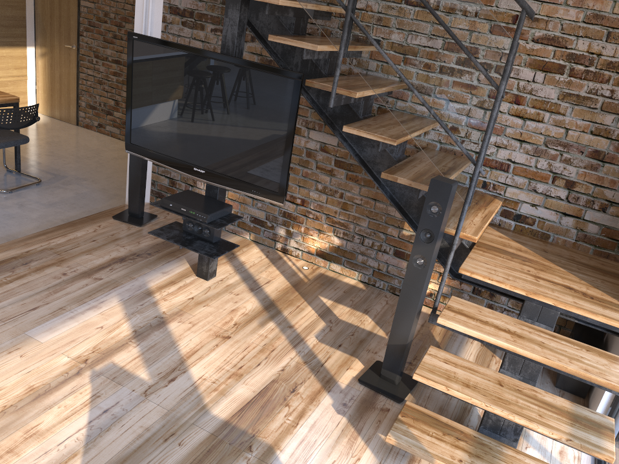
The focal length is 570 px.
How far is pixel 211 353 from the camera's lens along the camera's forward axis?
10.4ft

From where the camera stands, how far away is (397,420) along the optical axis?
2.64 meters

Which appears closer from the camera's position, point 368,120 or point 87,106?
point 368,120

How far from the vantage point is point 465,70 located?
266 cm

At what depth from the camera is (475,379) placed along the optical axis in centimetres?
272

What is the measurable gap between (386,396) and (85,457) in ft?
5.01

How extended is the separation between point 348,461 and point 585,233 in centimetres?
205

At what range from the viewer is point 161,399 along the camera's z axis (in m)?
2.76

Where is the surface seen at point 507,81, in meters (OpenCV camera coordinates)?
(0.88, -0.67, 2.59)

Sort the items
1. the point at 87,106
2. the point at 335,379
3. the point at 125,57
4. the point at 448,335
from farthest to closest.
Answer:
the point at 87,106
the point at 125,57
the point at 448,335
the point at 335,379

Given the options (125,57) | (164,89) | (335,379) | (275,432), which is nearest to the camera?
(275,432)

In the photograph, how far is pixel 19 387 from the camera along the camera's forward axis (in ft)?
8.72

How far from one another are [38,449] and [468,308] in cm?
211

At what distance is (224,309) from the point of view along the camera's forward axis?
3.61 metres

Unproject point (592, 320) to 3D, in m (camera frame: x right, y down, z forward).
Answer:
(1.41, 0.44, 2.85)

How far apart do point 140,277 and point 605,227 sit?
2945 mm

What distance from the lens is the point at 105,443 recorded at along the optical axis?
244 centimetres

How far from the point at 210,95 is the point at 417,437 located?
215cm

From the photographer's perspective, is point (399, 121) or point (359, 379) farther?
point (359, 379)

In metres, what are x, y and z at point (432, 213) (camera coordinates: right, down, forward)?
(0.60, -0.09, 2.78)

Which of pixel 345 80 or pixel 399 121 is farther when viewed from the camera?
pixel 345 80

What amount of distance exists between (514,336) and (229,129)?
1910mm

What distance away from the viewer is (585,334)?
138 inches
